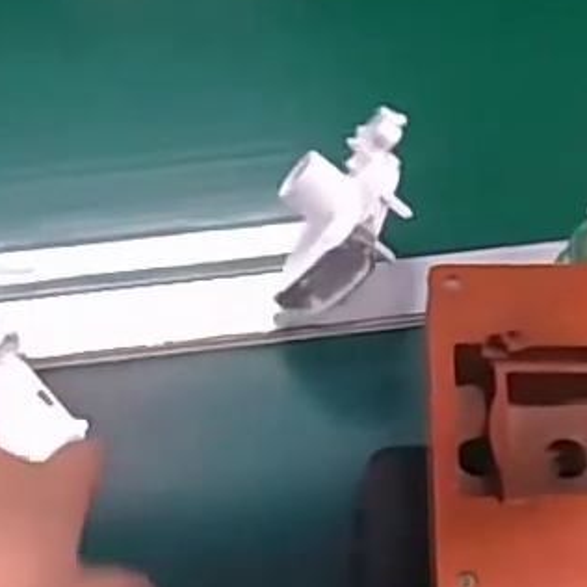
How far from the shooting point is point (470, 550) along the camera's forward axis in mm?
356

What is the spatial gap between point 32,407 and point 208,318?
0.097m

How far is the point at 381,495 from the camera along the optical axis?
0.442 meters

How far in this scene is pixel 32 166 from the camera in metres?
2.005

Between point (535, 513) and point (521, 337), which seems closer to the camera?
point (535, 513)

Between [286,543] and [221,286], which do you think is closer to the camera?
[286,543]

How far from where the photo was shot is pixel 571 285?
417 millimetres

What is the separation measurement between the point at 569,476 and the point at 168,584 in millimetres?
171

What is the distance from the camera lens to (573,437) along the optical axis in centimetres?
41.7

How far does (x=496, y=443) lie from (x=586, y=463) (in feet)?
0.141

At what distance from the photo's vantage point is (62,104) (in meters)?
1.986

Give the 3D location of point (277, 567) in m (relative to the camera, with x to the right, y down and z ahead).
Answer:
(-0.007, 0.117, 0.443)

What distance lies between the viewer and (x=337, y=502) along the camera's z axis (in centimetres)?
46.5

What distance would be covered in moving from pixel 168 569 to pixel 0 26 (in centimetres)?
159.8

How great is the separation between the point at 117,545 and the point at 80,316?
0.122 metres

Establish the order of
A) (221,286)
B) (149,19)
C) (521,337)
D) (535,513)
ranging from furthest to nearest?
(149,19) > (221,286) > (521,337) > (535,513)

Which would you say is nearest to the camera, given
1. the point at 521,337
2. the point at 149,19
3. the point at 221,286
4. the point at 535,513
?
the point at 535,513

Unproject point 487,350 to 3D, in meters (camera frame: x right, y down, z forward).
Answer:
(0.077, 0.023, 0.414)

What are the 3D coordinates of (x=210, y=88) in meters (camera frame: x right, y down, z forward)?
(-0.155, -0.387, 2.068)

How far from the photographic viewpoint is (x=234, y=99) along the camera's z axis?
2.087 meters

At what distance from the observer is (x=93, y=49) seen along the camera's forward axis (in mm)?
1963

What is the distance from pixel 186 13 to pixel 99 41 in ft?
0.538
